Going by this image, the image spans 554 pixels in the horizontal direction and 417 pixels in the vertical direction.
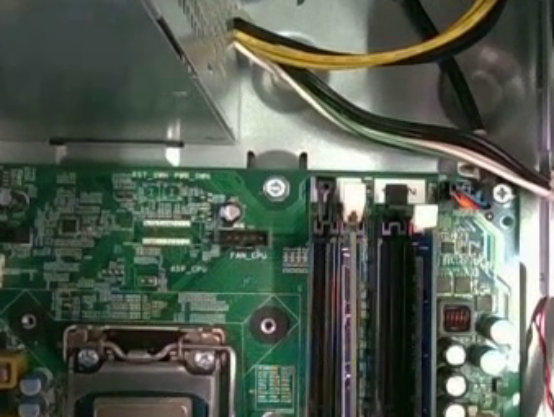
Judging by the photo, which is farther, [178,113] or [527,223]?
[527,223]

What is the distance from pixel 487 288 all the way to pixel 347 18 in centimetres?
10.2

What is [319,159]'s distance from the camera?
8.56 inches

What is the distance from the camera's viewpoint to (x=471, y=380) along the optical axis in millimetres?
196

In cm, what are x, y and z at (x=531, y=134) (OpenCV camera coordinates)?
(8.7, -2.5, 21.6)

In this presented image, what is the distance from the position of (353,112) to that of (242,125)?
0.131 ft

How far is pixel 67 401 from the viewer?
0.20 meters

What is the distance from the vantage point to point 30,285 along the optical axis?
209 millimetres

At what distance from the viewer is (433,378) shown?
19.0cm

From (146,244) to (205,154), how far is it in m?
0.04

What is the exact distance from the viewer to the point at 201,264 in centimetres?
20.8

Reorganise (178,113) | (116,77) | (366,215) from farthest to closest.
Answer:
(366,215)
(178,113)
(116,77)

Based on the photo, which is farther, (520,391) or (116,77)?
(520,391)

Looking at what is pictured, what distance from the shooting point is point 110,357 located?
20.4 centimetres

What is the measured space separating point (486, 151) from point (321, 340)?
7.9 cm

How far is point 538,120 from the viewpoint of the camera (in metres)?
0.22

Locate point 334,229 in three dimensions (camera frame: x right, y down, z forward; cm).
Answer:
(1.8, 0.7, 20.3)

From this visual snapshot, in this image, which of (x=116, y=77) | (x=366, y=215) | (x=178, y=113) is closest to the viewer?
(x=116, y=77)

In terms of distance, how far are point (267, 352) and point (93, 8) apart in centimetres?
13.9

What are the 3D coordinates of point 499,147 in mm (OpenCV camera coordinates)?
(70, -19, 201)

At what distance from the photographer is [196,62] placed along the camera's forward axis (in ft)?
0.42

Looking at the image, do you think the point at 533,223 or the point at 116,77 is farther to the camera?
the point at 533,223

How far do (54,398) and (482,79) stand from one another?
0.17 meters
